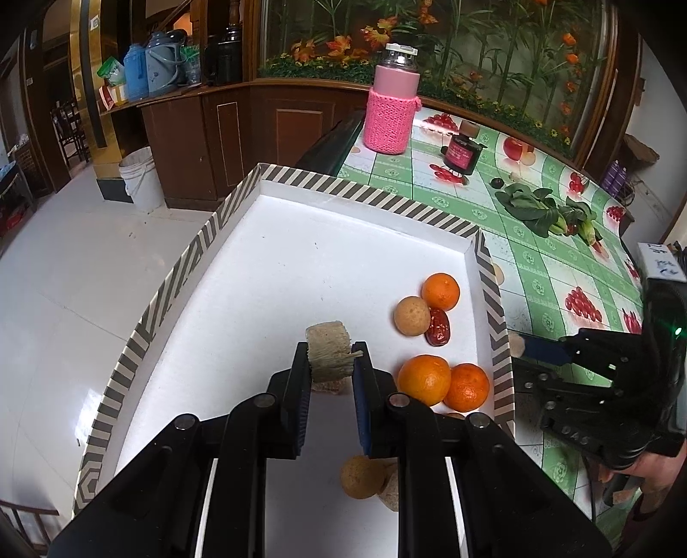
| the brown round fruit near <411, 314> grip opening | 25 millimetres |
| depth to the red date | 173 millimetres |
| closer: the brown round fruit near <411, 314> or the pink knitted jar | the brown round fruit |
